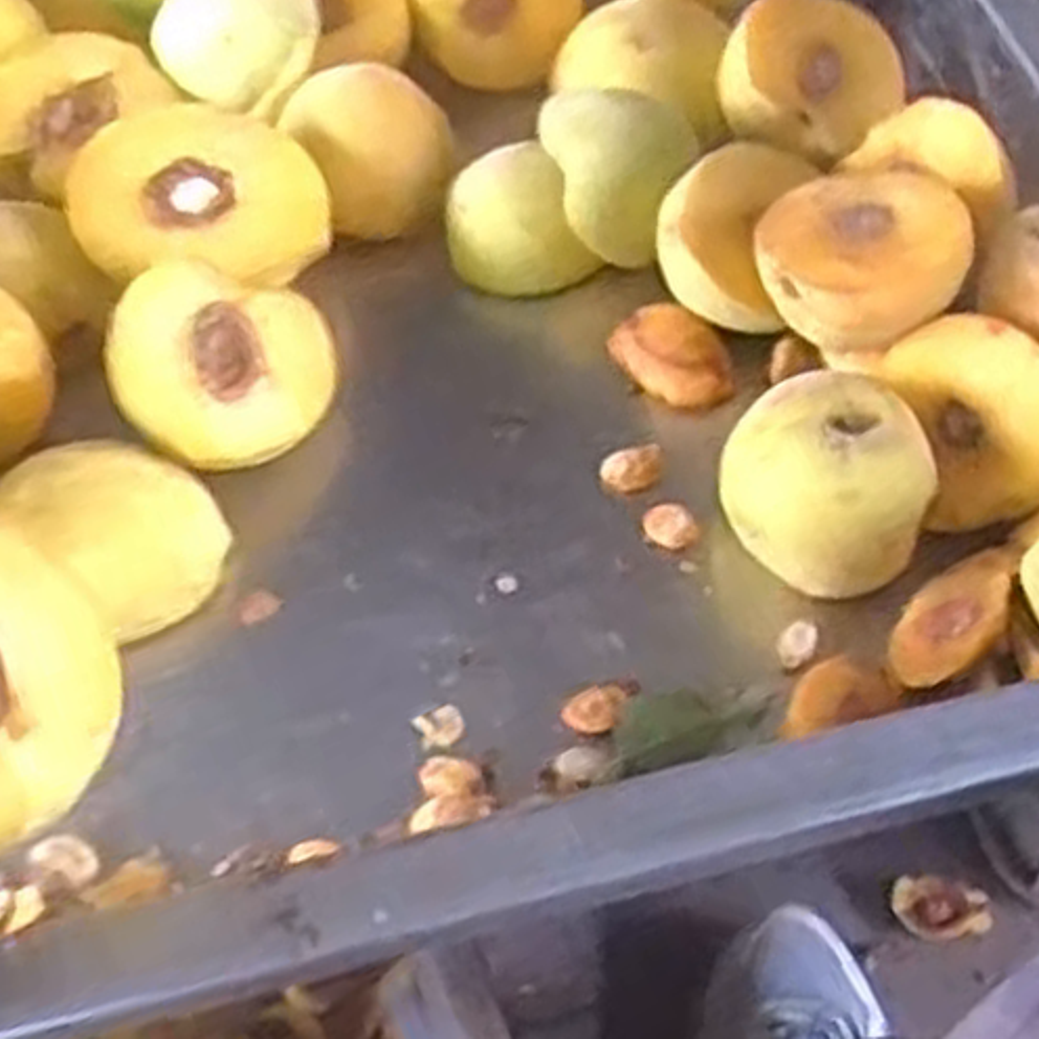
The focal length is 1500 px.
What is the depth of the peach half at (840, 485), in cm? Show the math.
Edges: (826, 369), (826, 600)
Actual size ≈ 6.8 cm
Size in pixels = 600 − 369 = 231 px
Depth = focal length × actual size / size in pixels = 1500 × 6.8 / 231 = 44.2 cm
